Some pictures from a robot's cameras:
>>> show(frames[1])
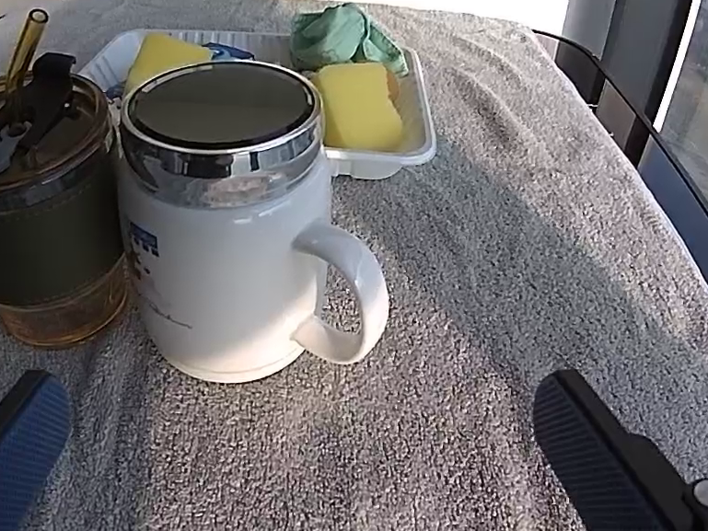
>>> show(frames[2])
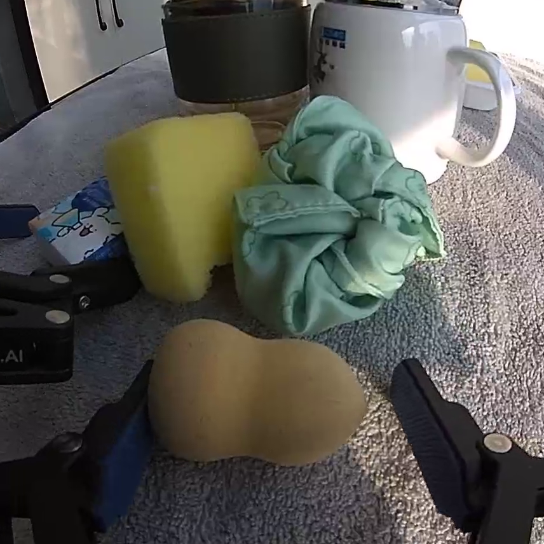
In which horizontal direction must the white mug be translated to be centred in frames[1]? right
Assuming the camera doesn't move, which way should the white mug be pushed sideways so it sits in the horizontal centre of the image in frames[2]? left
